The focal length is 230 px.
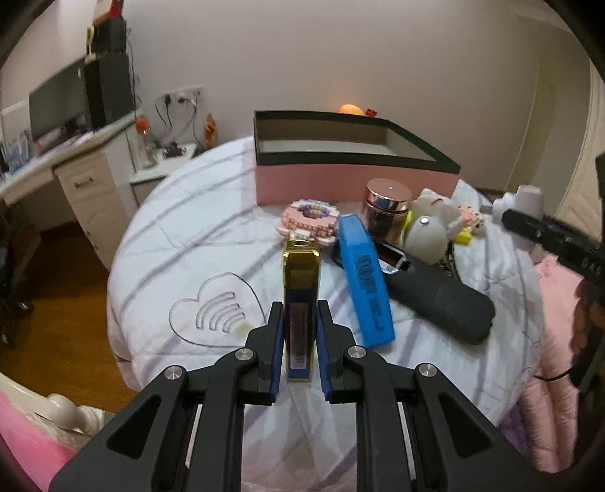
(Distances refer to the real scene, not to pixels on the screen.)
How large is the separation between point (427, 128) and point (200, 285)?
1.931 meters

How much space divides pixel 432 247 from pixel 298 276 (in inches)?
5.43

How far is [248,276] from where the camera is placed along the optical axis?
17.1 centimetres

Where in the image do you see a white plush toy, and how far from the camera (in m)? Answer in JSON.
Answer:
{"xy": [431, 223], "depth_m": 0.174}

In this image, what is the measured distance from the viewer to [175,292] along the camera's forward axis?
154 mm

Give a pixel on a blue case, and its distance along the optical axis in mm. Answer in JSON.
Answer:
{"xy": [365, 280], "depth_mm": 151}

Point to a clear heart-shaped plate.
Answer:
(215, 310)

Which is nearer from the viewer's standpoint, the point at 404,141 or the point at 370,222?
the point at 370,222

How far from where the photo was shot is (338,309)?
0.156 meters

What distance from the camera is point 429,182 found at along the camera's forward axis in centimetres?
26.2

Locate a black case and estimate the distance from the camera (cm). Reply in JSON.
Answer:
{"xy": [442, 298], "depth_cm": 14.2}

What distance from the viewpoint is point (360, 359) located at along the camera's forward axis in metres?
0.072

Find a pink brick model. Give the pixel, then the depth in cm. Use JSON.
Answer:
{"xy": [308, 221], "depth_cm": 19.1}

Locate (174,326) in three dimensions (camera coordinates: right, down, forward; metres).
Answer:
(-0.082, 0.051, 0.135)

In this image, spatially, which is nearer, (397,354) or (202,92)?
(397,354)

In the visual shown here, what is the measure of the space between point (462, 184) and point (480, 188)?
2525 mm

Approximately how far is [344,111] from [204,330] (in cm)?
130.5

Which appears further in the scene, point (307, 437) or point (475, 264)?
point (475, 264)

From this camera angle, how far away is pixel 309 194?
0.248 metres

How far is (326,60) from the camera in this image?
100.4 centimetres

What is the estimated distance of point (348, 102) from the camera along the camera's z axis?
47.99 inches

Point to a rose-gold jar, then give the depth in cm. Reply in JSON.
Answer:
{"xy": [385, 211], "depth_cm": 19.0}

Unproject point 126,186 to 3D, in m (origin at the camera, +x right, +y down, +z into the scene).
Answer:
(-0.777, -0.286, 0.828)
